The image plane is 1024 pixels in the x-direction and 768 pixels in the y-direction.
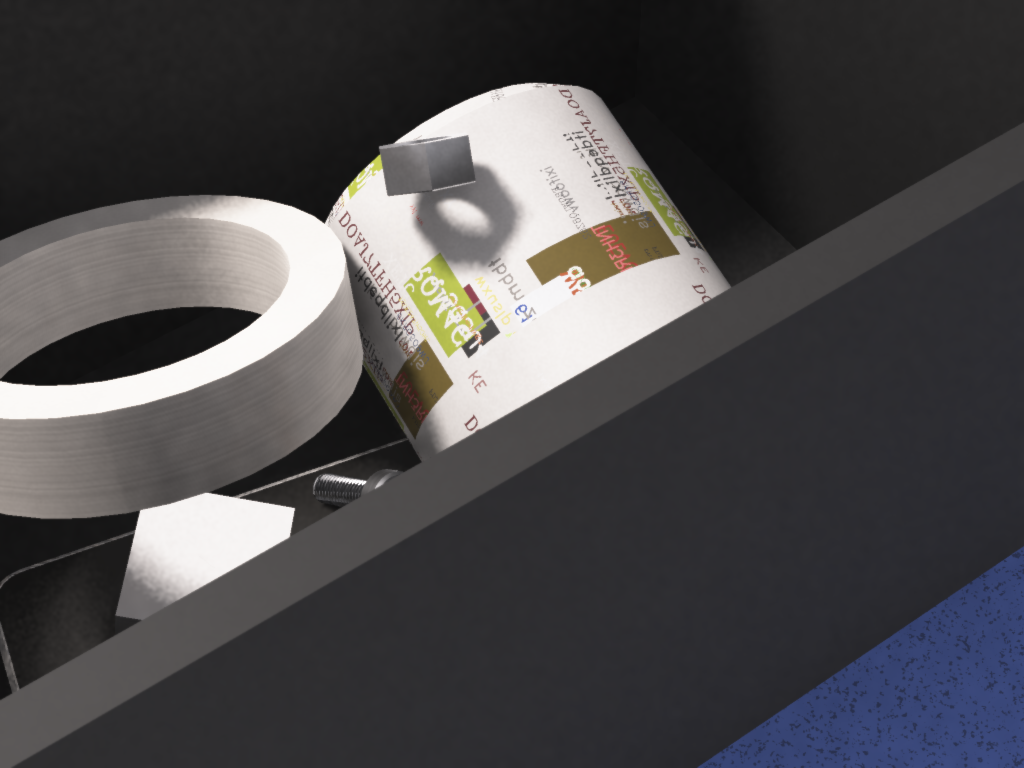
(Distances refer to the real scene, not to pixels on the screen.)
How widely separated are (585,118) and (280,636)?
0.607 ft

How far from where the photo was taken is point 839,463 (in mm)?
352

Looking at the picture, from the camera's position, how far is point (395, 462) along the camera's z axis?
470 millimetres

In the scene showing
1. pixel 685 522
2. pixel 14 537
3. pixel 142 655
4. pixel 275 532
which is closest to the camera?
pixel 142 655

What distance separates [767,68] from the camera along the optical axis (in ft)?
1.62

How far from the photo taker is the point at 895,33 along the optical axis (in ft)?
1.44

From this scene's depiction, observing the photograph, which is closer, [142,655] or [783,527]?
[142,655]

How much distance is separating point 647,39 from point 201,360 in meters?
0.23

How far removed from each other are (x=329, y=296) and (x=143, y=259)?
2.83 inches

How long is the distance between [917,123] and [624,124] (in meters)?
0.13

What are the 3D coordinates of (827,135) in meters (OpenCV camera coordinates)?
(0.086, -0.067, 0.484)

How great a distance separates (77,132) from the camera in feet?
1.43

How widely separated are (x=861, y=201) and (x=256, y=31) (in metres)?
0.17

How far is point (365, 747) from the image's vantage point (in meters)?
0.31

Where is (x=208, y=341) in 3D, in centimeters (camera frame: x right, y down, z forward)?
(-8.6, -1.2, 50.5)

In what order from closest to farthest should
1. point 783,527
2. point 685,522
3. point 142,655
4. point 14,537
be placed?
point 142,655
point 685,522
point 783,527
point 14,537

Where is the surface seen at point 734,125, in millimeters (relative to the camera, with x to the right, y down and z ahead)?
(65, -76, 522)

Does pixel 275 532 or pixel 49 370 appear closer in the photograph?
pixel 275 532

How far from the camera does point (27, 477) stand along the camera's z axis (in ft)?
1.17

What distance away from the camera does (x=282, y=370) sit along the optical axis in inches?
14.35

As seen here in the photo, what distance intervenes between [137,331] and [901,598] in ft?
0.72

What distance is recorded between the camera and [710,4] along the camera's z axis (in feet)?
1.65

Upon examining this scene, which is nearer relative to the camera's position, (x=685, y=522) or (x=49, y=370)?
(x=685, y=522)
